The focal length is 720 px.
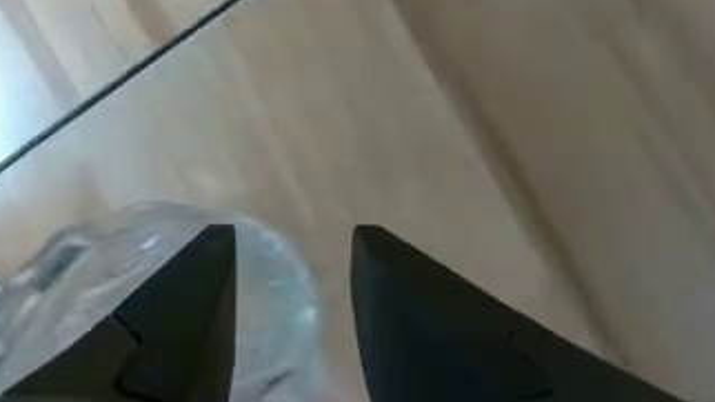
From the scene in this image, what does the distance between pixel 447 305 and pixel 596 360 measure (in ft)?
0.052

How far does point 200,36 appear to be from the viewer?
0.484ft

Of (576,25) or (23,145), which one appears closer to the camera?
(576,25)

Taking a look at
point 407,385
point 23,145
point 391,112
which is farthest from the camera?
point 23,145

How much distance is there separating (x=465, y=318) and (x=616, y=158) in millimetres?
110

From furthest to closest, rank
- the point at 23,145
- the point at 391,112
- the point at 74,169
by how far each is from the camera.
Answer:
the point at 23,145 > the point at 74,169 > the point at 391,112

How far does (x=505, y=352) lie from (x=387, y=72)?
0.077 m

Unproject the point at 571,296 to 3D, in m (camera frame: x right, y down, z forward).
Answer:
(0.051, 0.023, 0.188)

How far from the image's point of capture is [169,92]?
15.4 centimetres

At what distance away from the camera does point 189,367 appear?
0.210 ft

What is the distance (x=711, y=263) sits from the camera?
0.581ft

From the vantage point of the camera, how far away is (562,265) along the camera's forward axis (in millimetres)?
187

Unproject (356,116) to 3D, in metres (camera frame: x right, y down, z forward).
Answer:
(-0.001, -0.017, 0.143)

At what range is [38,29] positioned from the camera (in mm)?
216

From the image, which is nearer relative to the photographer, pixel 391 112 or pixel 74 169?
pixel 391 112

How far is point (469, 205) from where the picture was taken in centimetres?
14.3

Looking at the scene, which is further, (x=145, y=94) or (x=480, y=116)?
(x=480, y=116)

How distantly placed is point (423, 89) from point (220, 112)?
1.71 inches

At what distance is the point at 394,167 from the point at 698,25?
0.074 metres

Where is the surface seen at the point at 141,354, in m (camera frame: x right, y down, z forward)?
(-0.020, 0.014, 0.065)

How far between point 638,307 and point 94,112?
13.7 centimetres

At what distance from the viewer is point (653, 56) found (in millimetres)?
167

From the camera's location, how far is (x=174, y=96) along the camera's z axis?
6.06 inches
